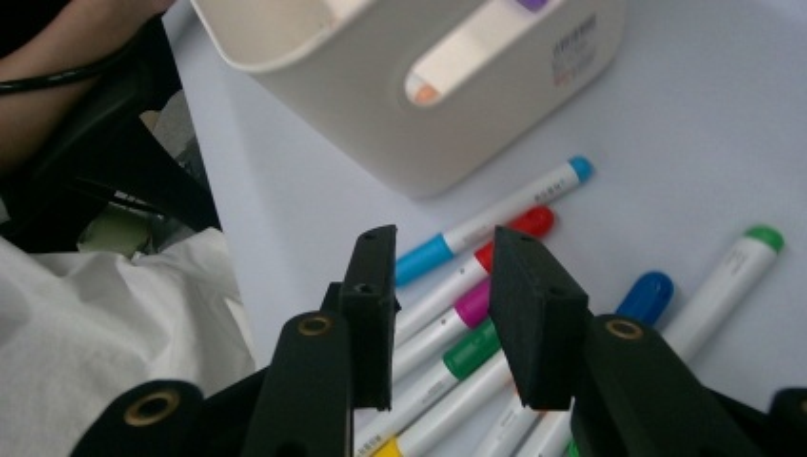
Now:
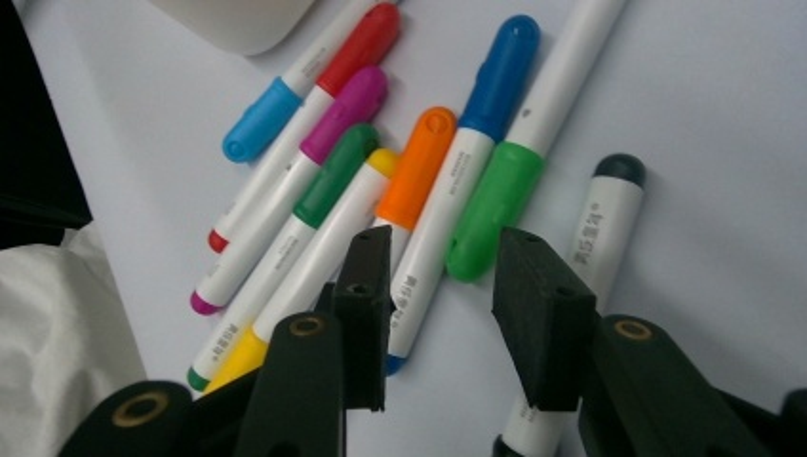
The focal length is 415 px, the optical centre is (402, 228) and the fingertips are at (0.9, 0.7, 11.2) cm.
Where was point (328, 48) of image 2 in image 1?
[488, 227]
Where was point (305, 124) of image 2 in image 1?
[461, 288]
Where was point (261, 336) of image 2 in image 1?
[403, 451]
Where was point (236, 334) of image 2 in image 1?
[380, 442]
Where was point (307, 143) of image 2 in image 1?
[461, 306]
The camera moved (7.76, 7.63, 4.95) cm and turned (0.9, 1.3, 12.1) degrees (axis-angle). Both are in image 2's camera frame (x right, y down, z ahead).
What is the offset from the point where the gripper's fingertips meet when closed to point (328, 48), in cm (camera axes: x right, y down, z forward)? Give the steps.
In image 1: (488, 227)
Lens distortion: small
With the camera's turn undone = (488, 227) rotated by (-0.9, -1.3, -12.1) degrees = (477, 217)
Parallax in y = 217 - 48 = 169 px
Pixels from centre = 217 - 228 = -11 px
Depth = (focal length * move down - pixels from centre * move ahead) / parallax = (415 * 7.63 - (-11) * 4.95) / 169 = (3166.45 - (-54.45)) / 169 = 3220.9 / 169 = 19.1 cm
Right of the camera = (x - centre x) * depth / focal length = (328 - 402) * 19.1 / 415 = -3.4 cm
Down from the camera = (y - centre y) * depth / focal length = (48 - 228) * 19.1 / 415 = -8.3 cm
From the fingertips = (right, down, depth) - fingertips = (-3.4, -8.3, 19.1) - (0.9, 0.7, 11.2) = (-4.3, -9.0, 7.9) cm
Would the fingertips close on that exact spot? no
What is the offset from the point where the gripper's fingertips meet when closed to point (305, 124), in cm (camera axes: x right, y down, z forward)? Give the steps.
In image 1: (461, 288)
Lens distortion: small
With the camera's turn undone = (461, 288) rotated by (-0.9, -1.3, -12.1) degrees = (464, 282)
Parallax in x = 464 - 305 = 159 px
Pixels from centre = 464 - 402 = 62 px
Depth = (focal length * move right - pixels from centre * move ahead) / parallax = (415 * 7.76 - 62 * 4.95) / 159 = (3220.4 - 306.9) / 159 = 2913.5 / 159 = 18.3 cm
Right of the camera = (x - centre x) * depth / focal length = (305 - 402) * 18.3 / 415 = -4.3 cm
Down from the camera = (y - centre y) * depth / focal length = (124 - 228) * 18.3 / 415 = -4.6 cm
From the fingertips = (right, down, depth) - fingertips = (-4.3, -4.6, 18.3) - (0.9, 0.7, 11.2) = (-5.2, -5.3, 7.1) cm
Would the fingertips close on that exact spot? no
